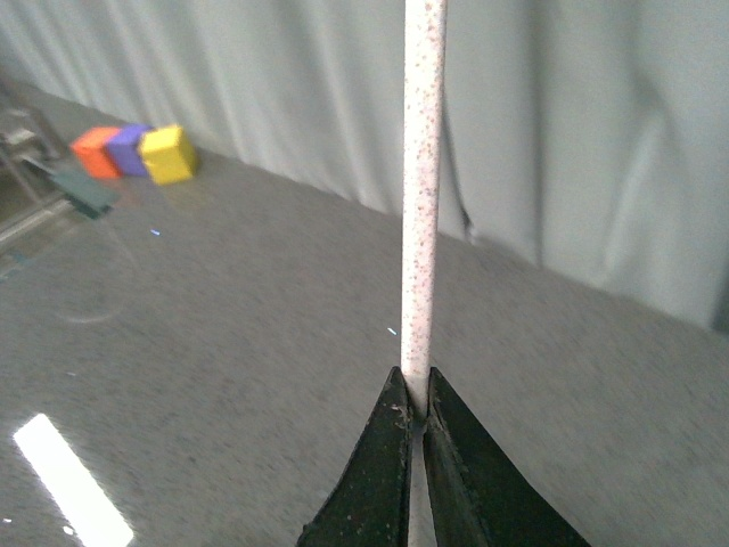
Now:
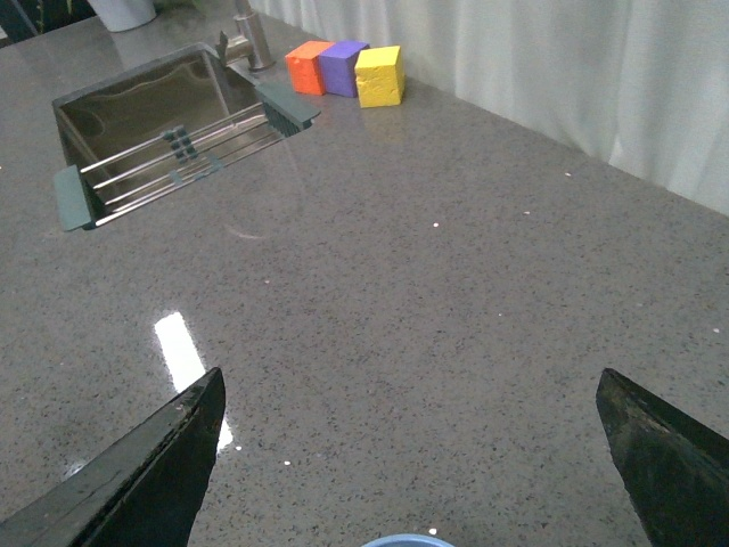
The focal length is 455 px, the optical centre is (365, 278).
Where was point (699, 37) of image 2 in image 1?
[377, 112]
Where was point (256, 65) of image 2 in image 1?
[50, 155]
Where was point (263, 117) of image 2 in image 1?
[70, 204]
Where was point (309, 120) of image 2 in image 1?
[107, 205]
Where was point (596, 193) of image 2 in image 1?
[351, 231]
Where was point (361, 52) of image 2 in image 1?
[146, 137]
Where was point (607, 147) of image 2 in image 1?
[356, 191]
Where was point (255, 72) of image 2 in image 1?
[50, 161]
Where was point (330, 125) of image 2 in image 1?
[130, 206]
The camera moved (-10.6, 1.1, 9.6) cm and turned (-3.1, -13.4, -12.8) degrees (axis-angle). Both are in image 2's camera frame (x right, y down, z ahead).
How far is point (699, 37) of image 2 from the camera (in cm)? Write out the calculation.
Same point in image 1: (377, 112)
Lens distortion: small
Without the rotation = (377, 112) rotated by (3.1, 13.4, 12.8) degrees = (529, 95)
Parallax in x = 529 - 699 = -170 px
Pixels from centre = 529 - 365 = 164 px
Depth = (focal length * move right - pixels from centre * move ahead) / parallax = (455 * (-10.6) - 164 * 9.6) / (-170) = (-4823 - 1574.4) / (-170) = -6397.4 / (-170) = 37.6 cm
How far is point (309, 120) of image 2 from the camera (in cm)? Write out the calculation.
Same point in image 1: (107, 205)
Lens distortion: small
Without the rotation = (107, 205) rotated by (3.1, 13.4, 12.8) degrees = (253, 147)
Parallax in x = 253 - 309 = -56 px
Pixels from centre = 253 - 365 = -112 px
Depth = (focal length * move right - pixels from centre * move ahead) / parallax = (455 * (-10.6) - (-112) * 9.6) / (-56) = (-4823 - (-1075.2)) / (-56) = -3747.8 / (-56) = 66.9 cm
